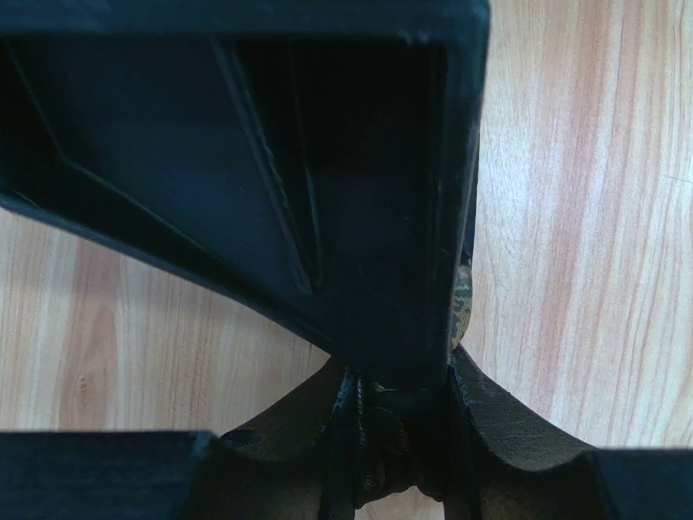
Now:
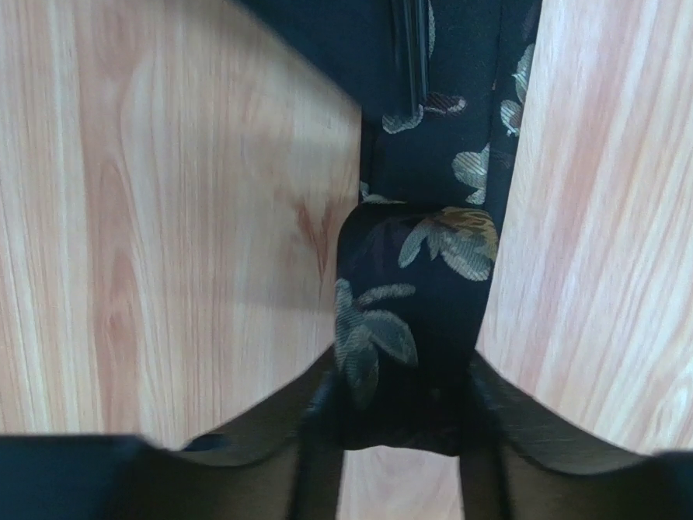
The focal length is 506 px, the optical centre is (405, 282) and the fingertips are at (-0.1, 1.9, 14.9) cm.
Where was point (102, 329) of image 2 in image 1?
[69, 395]
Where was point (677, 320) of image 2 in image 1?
[683, 371]
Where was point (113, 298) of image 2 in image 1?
[87, 359]
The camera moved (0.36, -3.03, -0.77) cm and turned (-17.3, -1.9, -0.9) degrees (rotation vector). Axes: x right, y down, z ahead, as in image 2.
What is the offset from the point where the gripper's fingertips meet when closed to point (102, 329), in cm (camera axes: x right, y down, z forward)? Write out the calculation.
In image 1: (69, 395)
Lens distortion: small
Corrected for the turn = (69, 395) rotated by (17.3, 1.9, 0.9) degrees = (98, 235)
Shift in y = 235 − 329 = -94 px
Pixels from centre = 235 − 282 = -47 px
Depth = (focal length × move down − pixels from centre × move ahead) ÷ shift = (506 × (-3.03) − (-47) × (-0.77)) ÷ (-94) = (-1533.18 − 36.19) ÷ (-94) = -1569.37 ÷ (-94) = 16.7 cm
Right of the camera = (x − centre x) × depth ÷ focal length = (102 − 405) × 16.7 ÷ 506 = -10.0 cm
Down from the camera = (y − centre y) × depth ÷ focal length = (329 − 282) × 16.7 ÷ 506 = 1.6 cm
From the fingertips = (right, down, depth) − fingertips = (-10.0, 1.6, 16.7) − (-0.1, 1.9, 14.9) = (-9.9, -0.3, 1.8) cm
Between the fingers? no
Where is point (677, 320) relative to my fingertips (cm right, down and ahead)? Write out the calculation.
In image 1: (683, 371)
Lens distortion: small
Corrected for the turn = (683, 371) rotated by (17.3, 1.9, 0.9) degrees = (703, 222)
Shift in y = 222 − 320 = -98 px
Pixels from centre = 222 − 282 = -60 px
Depth = (focal length × move down − pixels from centre × move ahead) ÷ shift = (506 × (-3.03) − (-60) × (-0.77)) ÷ (-98) = (-1533.18 − 46.2) ÷ (-98) = -1579.38 ÷ (-98) = 16.1 cm
Right of the camera = (x − centre x) × depth ÷ focal length = (677 − 405) × 16.1 ÷ 506 = 8.7 cm
Down from the camera = (y − centre y) × depth ÷ focal length = (320 − 282) × 16.1 ÷ 506 = 1.2 cm
From the fingertips = (right, down, depth) − fingertips = (8.7, 1.2, 16.1) − (-0.1, 1.9, 14.9) = (8.8, -0.7, 1.2) cm
Between the fingers? no
